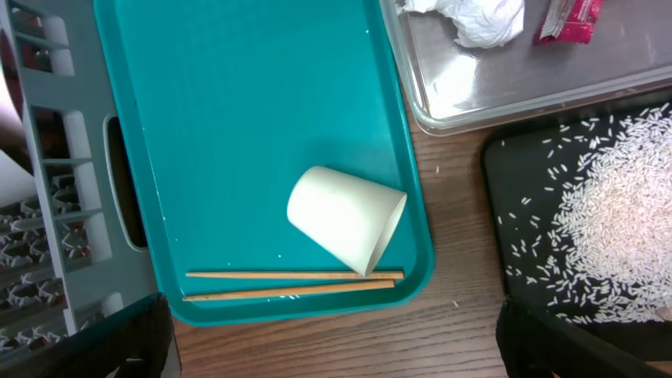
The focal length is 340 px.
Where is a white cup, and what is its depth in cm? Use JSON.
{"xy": [343, 209], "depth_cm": 27.5}
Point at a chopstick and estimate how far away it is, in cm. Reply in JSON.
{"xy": [381, 284], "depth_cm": 32.3}
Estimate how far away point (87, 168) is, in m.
0.342
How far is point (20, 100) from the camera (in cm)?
29.7
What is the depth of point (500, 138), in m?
0.289
